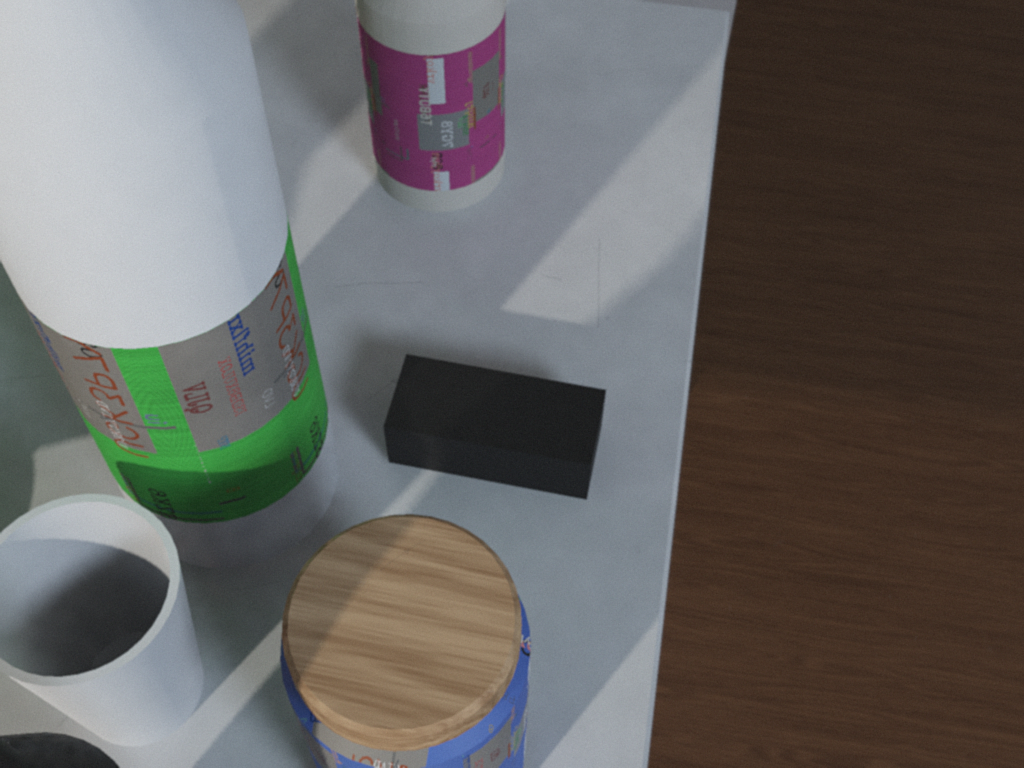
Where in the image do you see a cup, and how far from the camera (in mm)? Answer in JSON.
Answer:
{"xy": [96, 612], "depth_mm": 471}

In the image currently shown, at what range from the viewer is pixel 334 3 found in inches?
27.52

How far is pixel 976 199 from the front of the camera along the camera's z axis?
62.12 inches

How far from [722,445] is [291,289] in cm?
101.2

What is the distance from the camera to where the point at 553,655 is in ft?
1.612

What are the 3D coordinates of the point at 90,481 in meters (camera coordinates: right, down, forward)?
(-0.178, 0.041, 0.532)

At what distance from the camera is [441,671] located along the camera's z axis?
359mm

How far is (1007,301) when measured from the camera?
4.888 ft

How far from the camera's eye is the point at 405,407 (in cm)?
51.9

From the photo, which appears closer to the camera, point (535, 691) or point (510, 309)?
point (535, 691)

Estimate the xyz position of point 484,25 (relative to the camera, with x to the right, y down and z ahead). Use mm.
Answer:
(-12, -151, 532)

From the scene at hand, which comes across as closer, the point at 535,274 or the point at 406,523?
the point at 406,523

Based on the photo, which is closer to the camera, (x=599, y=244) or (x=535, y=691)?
(x=535, y=691)

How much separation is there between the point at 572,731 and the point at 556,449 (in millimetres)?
110

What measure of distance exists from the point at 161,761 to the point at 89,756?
156 mm

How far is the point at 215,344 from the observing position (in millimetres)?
392

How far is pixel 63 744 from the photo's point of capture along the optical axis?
0.317m

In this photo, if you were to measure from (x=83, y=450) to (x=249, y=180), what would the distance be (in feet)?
0.746
